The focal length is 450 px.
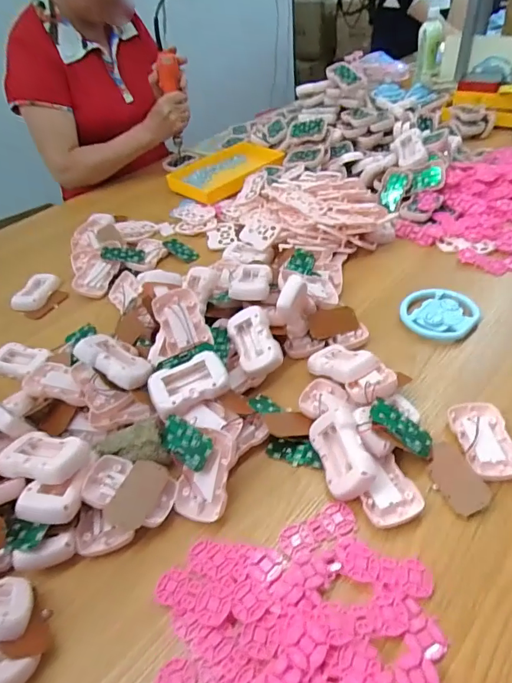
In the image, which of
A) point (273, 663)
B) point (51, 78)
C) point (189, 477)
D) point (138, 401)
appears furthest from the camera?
point (51, 78)

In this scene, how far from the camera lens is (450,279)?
68.8 centimetres

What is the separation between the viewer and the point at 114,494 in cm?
43.8

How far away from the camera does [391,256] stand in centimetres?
76.5

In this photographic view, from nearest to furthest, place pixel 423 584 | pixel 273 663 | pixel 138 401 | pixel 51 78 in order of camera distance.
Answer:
pixel 273 663 < pixel 423 584 < pixel 138 401 < pixel 51 78

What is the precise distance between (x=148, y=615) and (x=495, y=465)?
358 millimetres

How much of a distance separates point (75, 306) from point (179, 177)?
1.477ft

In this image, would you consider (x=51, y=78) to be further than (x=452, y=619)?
Yes

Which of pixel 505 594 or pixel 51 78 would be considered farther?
pixel 51 78

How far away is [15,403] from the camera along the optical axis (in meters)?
0.523

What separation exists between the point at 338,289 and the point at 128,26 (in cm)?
92.4

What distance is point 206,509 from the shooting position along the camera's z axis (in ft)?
1.444

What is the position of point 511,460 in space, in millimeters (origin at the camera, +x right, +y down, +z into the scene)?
(258, 121, 451)

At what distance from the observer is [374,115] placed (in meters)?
0.990

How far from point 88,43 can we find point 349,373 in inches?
39.74

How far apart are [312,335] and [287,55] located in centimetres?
228.4

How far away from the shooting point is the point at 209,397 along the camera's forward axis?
49.9cm

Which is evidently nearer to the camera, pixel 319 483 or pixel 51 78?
pixel 319 483

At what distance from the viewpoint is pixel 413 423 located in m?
0.479

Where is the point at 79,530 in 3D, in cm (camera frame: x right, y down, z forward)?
(-17.1, 18.3, 43.1)

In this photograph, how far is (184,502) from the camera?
451 mm

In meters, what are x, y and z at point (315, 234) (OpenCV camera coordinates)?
(0.099, -0.179, 0.747)

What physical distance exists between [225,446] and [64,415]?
22.2 cm
